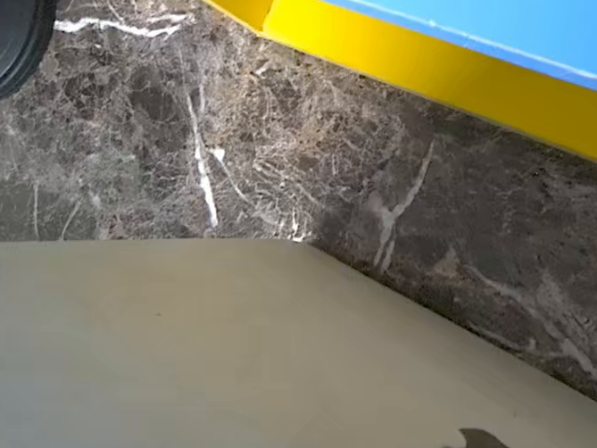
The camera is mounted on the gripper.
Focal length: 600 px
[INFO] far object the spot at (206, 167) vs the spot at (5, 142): The spot at (5, 142).
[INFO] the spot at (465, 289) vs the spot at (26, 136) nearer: The spot at (465, 289).
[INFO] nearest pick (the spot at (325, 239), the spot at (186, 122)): The spot at (325, 239).
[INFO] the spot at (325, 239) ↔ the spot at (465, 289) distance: 85 millimeters.
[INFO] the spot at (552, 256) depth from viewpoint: 275 millimeters.
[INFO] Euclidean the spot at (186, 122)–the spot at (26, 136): 144 millimeters.
